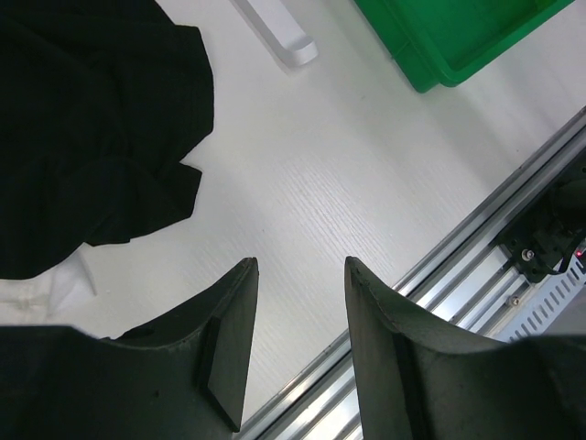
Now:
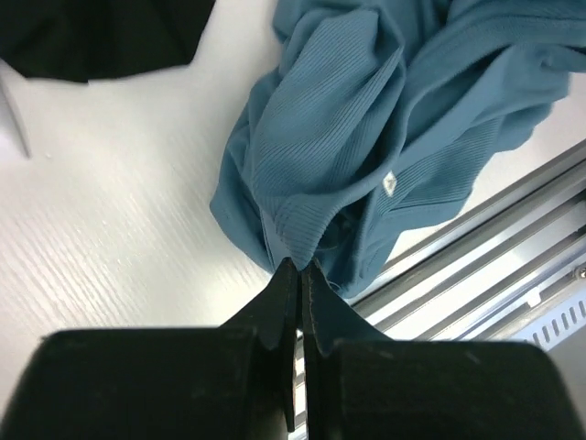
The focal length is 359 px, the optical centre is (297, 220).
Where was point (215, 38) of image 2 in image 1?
[204, 195]
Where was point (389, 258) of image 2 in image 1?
hidden
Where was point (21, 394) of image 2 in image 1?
on the gripper
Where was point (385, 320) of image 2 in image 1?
hidden
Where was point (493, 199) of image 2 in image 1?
[425, 258]
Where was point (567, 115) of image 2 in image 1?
[462, 189]
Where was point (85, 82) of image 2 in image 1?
[128, 241]
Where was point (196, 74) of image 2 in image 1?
[195, 220]
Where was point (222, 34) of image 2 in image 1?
[208, 192]
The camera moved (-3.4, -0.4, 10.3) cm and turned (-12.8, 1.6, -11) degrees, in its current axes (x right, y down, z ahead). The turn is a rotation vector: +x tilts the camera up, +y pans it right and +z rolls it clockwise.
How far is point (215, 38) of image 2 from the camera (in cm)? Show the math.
Same point in image 1: (204, 195)
Lens distortion: small
Without the rotation = (204, 195) rotated by (12.8, -1.6, 11) degrees = (203, 92)
Disparity in y = 92 - 38 = 54 px
Pixels from centre = 92 - 220 = -128 px
Depth = (focal length · move down - pixels from centre · move ahead) / disparity = (359 · (-0.4) - (-128) · 10.3) / 54 = (-143.6 - (-1318.4)) / 54 = 1174.8 / 54 = 21.8 cm
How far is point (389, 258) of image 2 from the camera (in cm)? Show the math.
Same point in image 1: hidden, so can't triangulate
Depth by eye ≈ 26.6 cm
